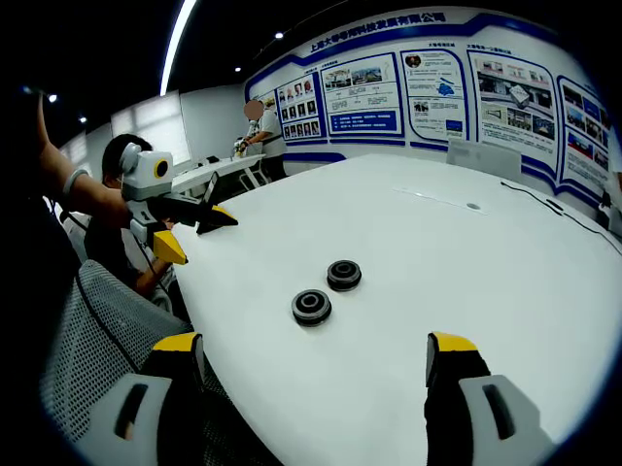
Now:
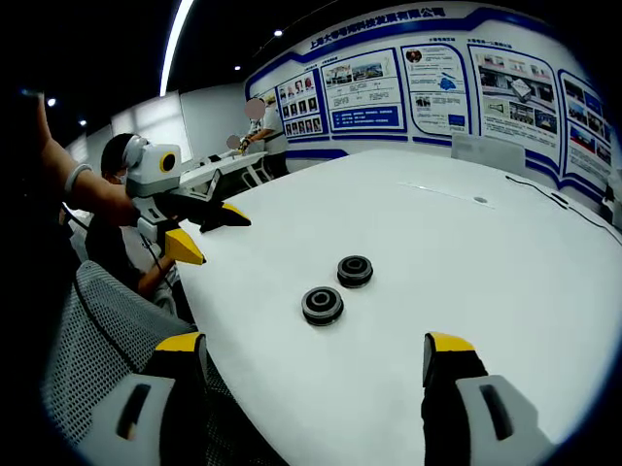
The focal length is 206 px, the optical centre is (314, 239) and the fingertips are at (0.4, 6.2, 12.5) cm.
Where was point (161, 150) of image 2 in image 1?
[156, 157]
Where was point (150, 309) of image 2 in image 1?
[148, 307]
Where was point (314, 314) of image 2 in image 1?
[303, 315]
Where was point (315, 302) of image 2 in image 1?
[304, 304]
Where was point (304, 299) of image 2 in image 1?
[294, 301]
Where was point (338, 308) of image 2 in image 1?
[326, 309]
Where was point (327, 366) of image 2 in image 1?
[315, 365]
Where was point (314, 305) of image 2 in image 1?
[303, 307]
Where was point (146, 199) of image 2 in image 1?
[140, 202]
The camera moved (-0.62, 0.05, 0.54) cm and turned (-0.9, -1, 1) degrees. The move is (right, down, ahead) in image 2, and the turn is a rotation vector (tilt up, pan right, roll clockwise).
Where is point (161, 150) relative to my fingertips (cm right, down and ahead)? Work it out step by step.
In image 1: (156, 157)
Lens distortion: too large to triangulate
Depth by eye ≈ 17.7 cm
Right of the camera ≈ -18.1 cm
Down from the camera ≈ -10.5 cm
Offset = (right, down, depth) − fingertips = (-18.1, -10.5, 17.7) − (0.4, 6.2, 12.5) = (-18.5, -16.7, 5.2) cm
Between the fingers? no
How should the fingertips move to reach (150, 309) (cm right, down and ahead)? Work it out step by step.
In image 1: (148, 307)
Lens distortion: too large to triangulate
Depth by eye ≈ 16.6 cm
Right of the camera ≈ -18.4 cm
Down from the camera ≈ 7.8 cm
Offset = (right, down, depth) − fingertips = (-18.4, 7.8, 16.6) − (0.4, 6.2, 12.5) = (-18.8, 1.6, 4.1) cm
Between the fingers? no
